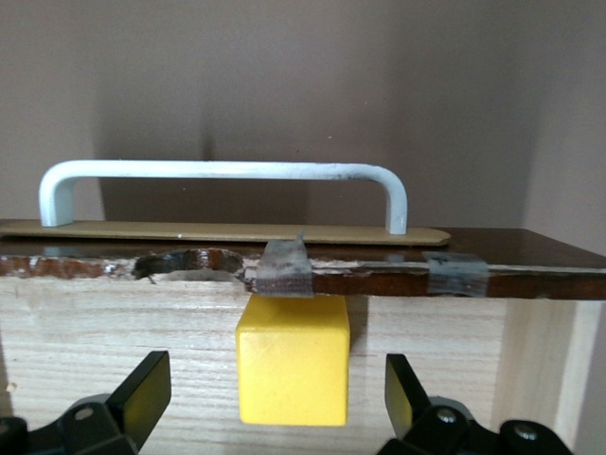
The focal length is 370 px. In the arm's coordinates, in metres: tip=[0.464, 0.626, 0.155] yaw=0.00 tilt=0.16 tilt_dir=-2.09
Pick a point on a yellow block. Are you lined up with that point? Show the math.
Yellow block: pixel (291, 340)
Where the gripper would land: (281, 362)
Error right in the image ≈ 0.006 m
Error up in the image ≈ 0.014 m
Image right, in the arm's axes = (cos(yaw), sin(yaw)) = (cos(0.00), sin(0.00)) = (1.000, 0.000)
Image up, in the arm's axes = (-sin(yaw), cos(yaw)) = (0.000, 1.000)
Move = error right * image right + error up * image up = 0.006 * (1.000, 0.000) + 0.014 * (0.000, 1.000) = (0.006, 0.014) m
New position = tip + move = (0.464, 0.626) + (0.006, 0.014) = (0.470, 0.640) m
Distance to move = sqrt(0.006^2 + 0.014^2) = 0.015 m
Lined up (within 0.02 m)? 0.015 < 0.02, so yes
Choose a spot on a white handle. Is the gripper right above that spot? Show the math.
White handle: pixel (58, 182)
Where the gripper would land: (281, 362)
Error right in the image ≈ -0.102 m
Error up in the image ≈ 0.079 m
Image right, in the arm's axes = (cos(yaw), sin(yaw)) = (cos(0.00), sin(0.00)) = (1.000, 0.000)
Image up, in the arm's axes = (-sin(yaw), cos(yaw)) = (0.000, 1.000)
Move = error right * image right + error up * image up = -0.102 * (1.000, 0.000) + 0.079 * (0.000, 1.000) = (-0.102, 0.079) m
New position = tip + move = (0.464, 0.626) + (-0.102, 0.079) = (0.362, 0.705) m
Distance to move = sqrt((-0.102)^2 + 0.079^2) = 0.129 m
Lined up (within 0.02 m)? 0.129 >= 0.02, so no
